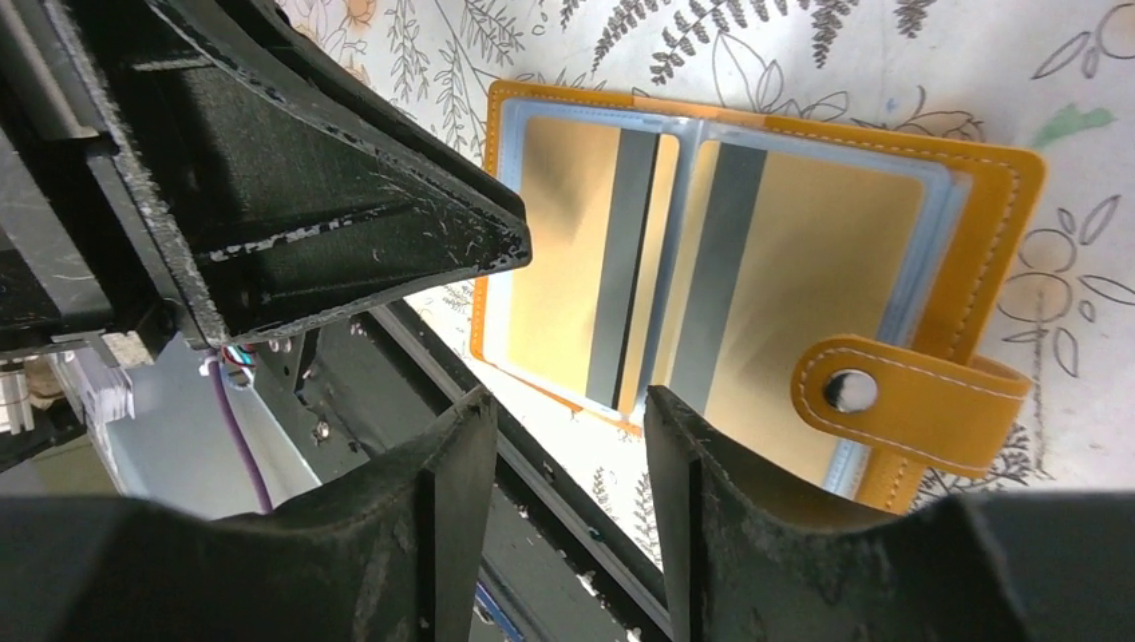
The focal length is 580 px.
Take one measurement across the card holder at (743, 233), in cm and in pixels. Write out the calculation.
Actual size ≈ 12.7 cm
Edge pixels: (523, 270), (973, 332)
Size in the image = √((973 − 523)² + (332 − 270)²) = 454 px
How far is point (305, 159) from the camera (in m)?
0.133
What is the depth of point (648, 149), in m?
0.159
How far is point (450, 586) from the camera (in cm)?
9.5
